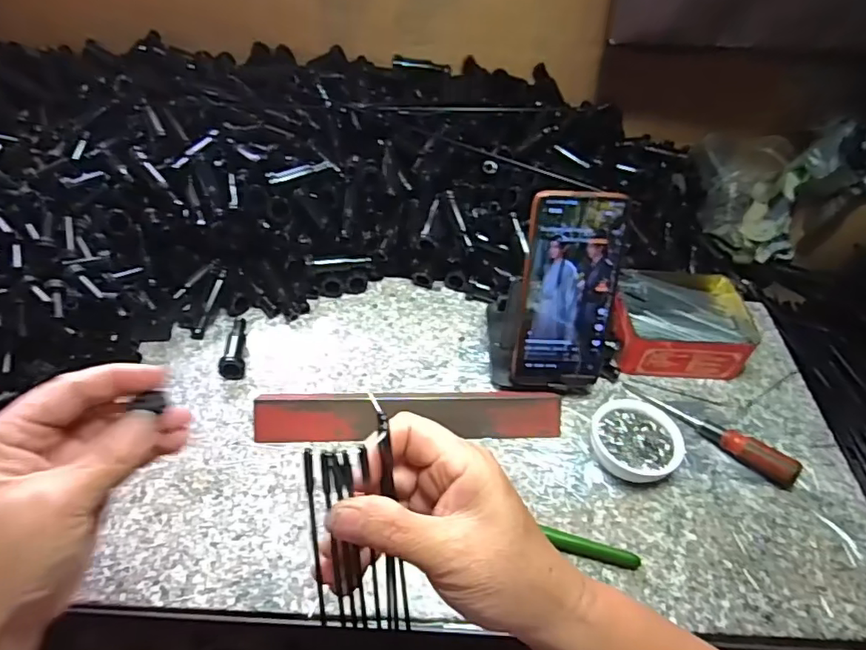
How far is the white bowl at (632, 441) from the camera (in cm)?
49.0
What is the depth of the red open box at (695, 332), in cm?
57.3
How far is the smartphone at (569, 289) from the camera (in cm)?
48.5
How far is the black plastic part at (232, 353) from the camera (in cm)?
52.6
